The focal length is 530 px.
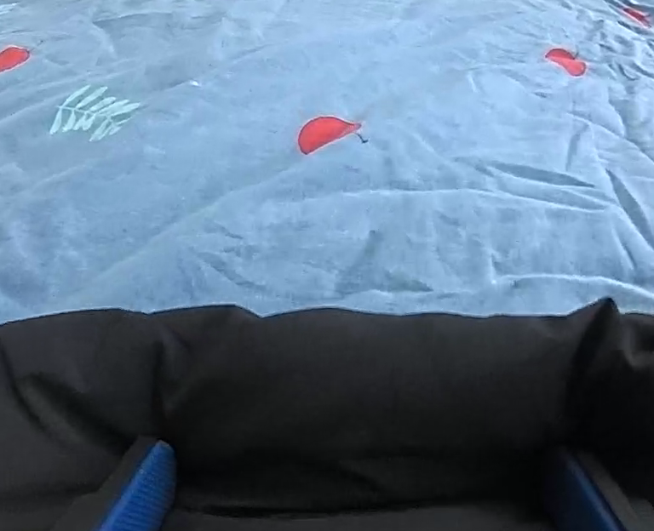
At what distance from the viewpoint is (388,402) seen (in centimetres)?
10.5

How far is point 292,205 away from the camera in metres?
0.272

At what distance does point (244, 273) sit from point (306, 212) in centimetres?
4.9

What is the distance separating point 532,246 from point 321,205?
11.3cm

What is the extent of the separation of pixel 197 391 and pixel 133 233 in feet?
0.549

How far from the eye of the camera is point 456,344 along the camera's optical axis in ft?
0.349

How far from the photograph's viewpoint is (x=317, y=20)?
1.442 feet

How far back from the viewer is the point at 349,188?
282 mm

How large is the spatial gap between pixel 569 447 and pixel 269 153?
0.243 meters

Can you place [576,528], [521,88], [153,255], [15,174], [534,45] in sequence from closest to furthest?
1. [576,528]
2. [153,255]
3. [15,174]
4. [521,88]
5. [534,45]

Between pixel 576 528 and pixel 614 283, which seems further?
pixel 614 283

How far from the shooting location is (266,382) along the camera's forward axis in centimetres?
10.9

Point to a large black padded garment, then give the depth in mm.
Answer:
(280, 394), 108 mm

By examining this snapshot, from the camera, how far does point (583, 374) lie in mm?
100

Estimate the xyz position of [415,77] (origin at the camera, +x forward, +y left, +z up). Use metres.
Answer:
(0.369, -0.064, 0.141)

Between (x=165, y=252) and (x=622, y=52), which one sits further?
(x=622, y=52)

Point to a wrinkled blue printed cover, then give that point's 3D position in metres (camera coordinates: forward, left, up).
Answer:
(368, 82), at (0.360, -0.028, 0.132)

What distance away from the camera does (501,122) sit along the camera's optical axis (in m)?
0.336

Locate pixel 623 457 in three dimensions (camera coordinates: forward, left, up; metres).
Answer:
(0.097, -0.066, -0.042)
